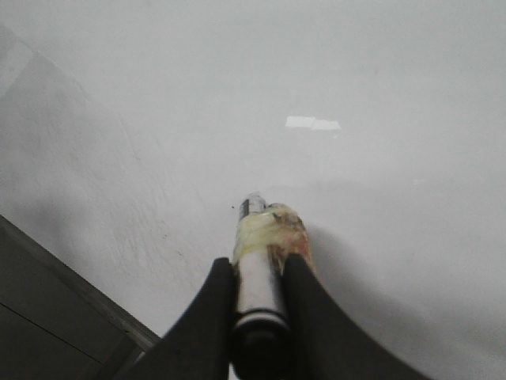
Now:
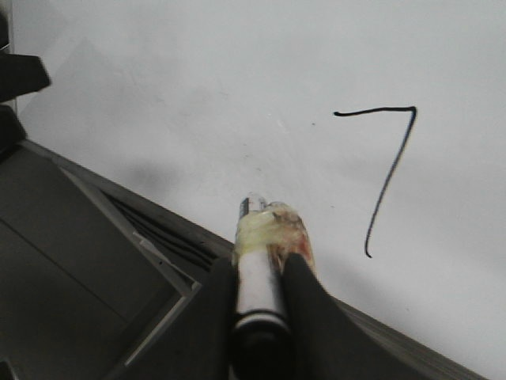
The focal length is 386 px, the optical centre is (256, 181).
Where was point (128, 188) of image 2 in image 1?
[53, 254]
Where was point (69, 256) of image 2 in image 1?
[27, 301]
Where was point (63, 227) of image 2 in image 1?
[18, 271]
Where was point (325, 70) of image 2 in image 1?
[239, 144]
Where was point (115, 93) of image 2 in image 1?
[33, 145]
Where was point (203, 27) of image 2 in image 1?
[111, 79]
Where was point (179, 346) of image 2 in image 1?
on the gripper
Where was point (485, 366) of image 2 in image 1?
out of view
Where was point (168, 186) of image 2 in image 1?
[90, 258]
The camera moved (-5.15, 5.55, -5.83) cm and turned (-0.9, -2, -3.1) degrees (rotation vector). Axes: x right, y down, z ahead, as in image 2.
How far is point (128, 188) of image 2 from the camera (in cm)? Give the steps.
Same point in image 1: (53, 254)
Lens distortion: small
Corrected for the turn = (53, 254) rotated by (0.9, 2, 3.1) degrees = (67, 236)
Shift in x = 67 - 128 = -61 px
Pixels from centre = 67 - 256 = -189 px
Depth = (focal length * move right - pixels from centre * move ahead) / shift = (386 * (-5.15) - (-189) * (-5.83)) / (-61) = (-1987.9 - 1101.87) / (-61) = -3089.77 / (-61) = 50.7 cm
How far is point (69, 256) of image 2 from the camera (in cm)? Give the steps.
Same point in image 1: (27, 301)
Lens distortion: small
Corrected for the turn = (27, 301) rotated by (0.9, 2, 3.1) degrees = (40, 280)
Shift in x = 40 - 69 = -29 px
Pixels from centre = 40 - 256 = -216 px
Depth = (focal length * move right - pixels from centre * move ahead) / shift = (386 * (-5.15) - (-216) * (-5.83)) / (-29) = (-1987.9 - 1259.28) / (-29) = -3247.18 / (-29) = 112.0 cm
